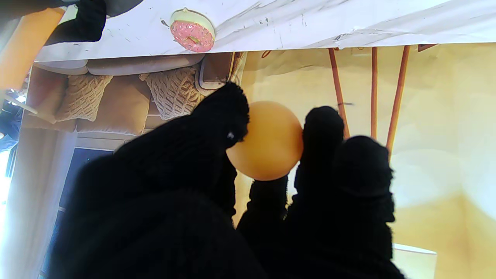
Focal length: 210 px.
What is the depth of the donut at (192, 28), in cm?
38.3
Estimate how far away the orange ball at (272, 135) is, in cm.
11.3
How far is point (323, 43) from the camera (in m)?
0.446
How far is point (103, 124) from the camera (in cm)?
72.1
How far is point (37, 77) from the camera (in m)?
0.800
